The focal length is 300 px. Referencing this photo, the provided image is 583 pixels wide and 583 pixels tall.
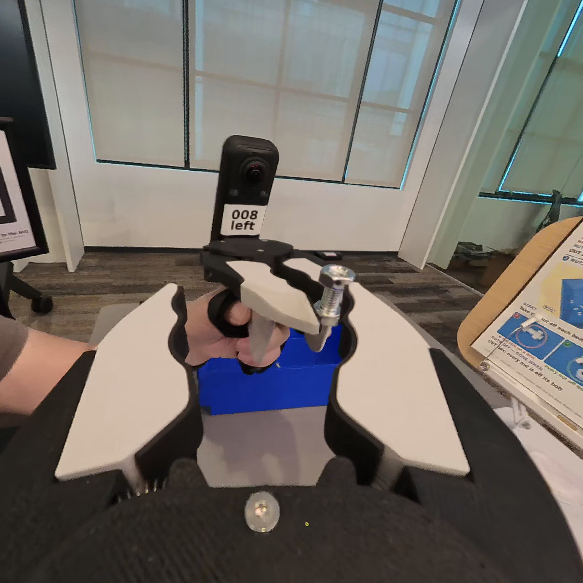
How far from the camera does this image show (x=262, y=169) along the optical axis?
0.802 ft

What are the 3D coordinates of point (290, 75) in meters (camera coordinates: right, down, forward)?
(-0.035, -1.819, 2.629)

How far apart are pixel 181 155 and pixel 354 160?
168.1cm

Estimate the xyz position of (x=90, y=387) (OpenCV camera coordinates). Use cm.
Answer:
(-5.2, 2.5, 7.2)

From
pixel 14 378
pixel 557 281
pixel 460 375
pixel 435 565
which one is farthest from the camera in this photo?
pixel 557 281

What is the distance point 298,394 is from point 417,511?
0.438 m

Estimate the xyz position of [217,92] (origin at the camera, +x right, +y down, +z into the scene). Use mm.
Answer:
(-626, -1617, 2482)

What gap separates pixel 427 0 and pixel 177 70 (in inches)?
86.32

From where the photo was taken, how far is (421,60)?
9.709 feet

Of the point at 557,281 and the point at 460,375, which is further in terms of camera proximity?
the point at 557,281

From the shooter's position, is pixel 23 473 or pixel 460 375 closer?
pixel 23 473

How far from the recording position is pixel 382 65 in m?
2.859

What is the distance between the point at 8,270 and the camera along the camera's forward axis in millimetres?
1227

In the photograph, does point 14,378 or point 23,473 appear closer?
point 23,473

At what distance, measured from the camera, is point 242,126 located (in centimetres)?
266.0

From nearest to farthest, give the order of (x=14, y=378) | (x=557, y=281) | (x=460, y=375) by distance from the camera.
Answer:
(x=460, y=375)
(x=14, y=378)
(x=557, y=281)

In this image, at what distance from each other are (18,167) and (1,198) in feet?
0.265

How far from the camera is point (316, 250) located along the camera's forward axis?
3.410 meters

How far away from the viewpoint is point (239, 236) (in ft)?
0.915

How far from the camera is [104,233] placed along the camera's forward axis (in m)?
2.546

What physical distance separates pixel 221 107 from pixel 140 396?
297.1 centimetres

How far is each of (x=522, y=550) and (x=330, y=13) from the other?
3375 millimetres

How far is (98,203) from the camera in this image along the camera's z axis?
2.431 metres
